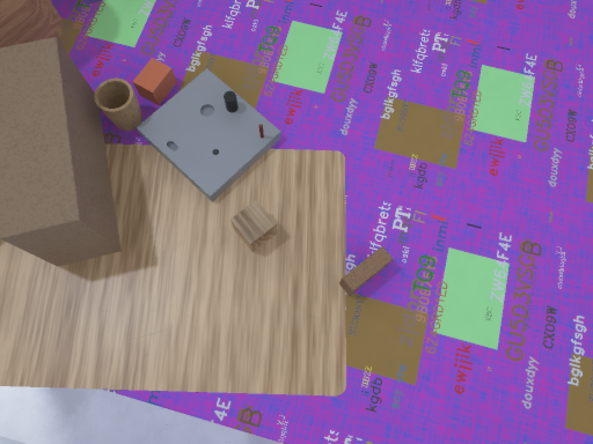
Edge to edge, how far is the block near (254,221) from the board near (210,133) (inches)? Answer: 1.8
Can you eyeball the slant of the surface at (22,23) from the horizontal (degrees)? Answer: 90
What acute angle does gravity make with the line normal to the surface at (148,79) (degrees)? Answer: 0
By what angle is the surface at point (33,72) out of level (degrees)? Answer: 0
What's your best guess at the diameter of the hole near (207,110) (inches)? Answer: 0.7
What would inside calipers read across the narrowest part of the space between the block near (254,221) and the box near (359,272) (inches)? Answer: 3.8
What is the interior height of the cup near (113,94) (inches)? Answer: 2.0
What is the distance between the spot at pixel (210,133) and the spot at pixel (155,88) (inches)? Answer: 3.6
